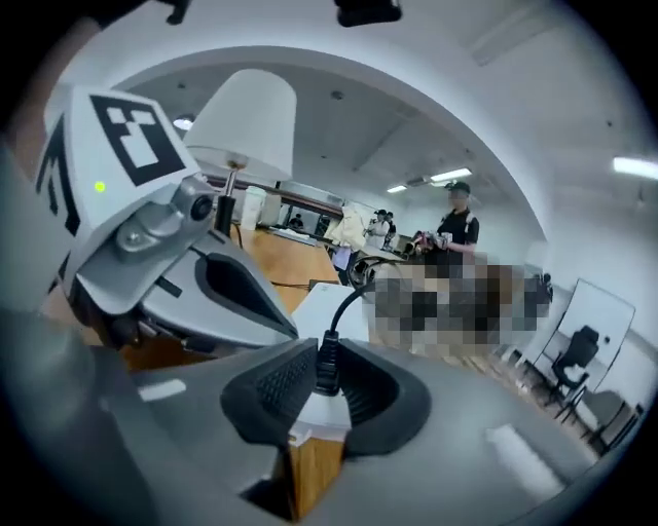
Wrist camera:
**Could you estimate how far the small black moulded plug at 327,353 is from the camera? (Unit: centimetres) Return JSON.**
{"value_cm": 10.1}

**Could you estimate how far point 289,161 is from the camera? (Unit: centimetres) Return JSON.**
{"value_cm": 22.8}

**Could you estimate how far point 413,147 is from the camera? (Unit: centimetres) Return JSON.**
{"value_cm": 290.3}

